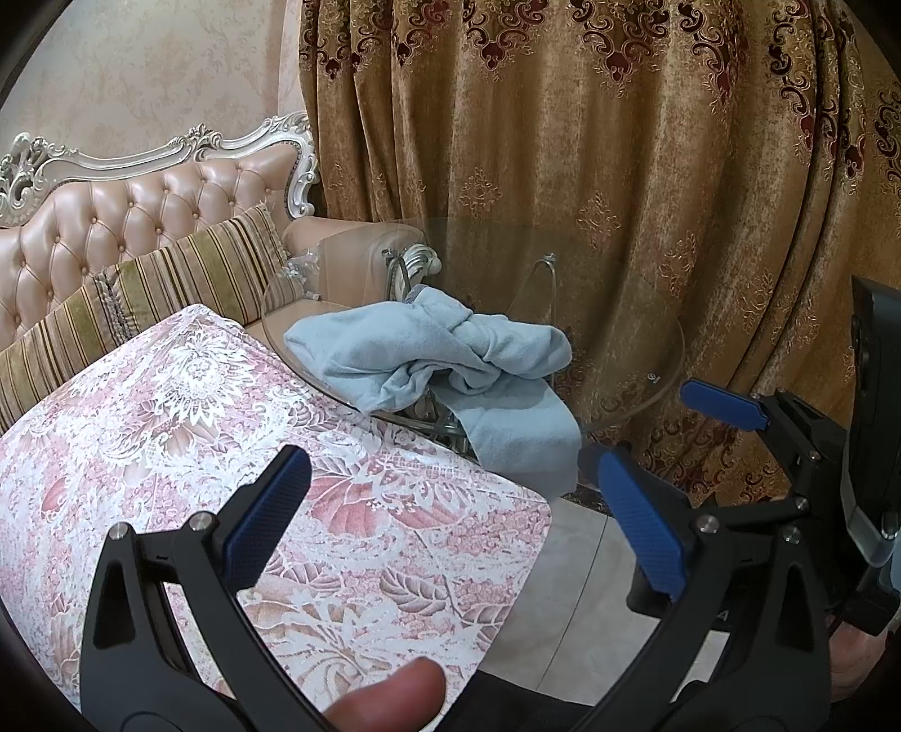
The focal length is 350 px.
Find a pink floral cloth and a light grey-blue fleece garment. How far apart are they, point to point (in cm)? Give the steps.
Pink floral cloth: at (408, 552), depth ≈ 24.5 cm
Light grey-blue fleece garment: at (380, 354), depth ≈ 31.6 cm
Offset across the image ≈ 16.3 cm
Depth offset = 31.6 - 24.5 = 7.1 cm
Distance = √(offset across the image² + depth offset²) = √(16.3² + 7.1²) = 17.8 cm
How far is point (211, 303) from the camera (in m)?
0.734
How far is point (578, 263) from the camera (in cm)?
87.1
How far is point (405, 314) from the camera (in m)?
0.312
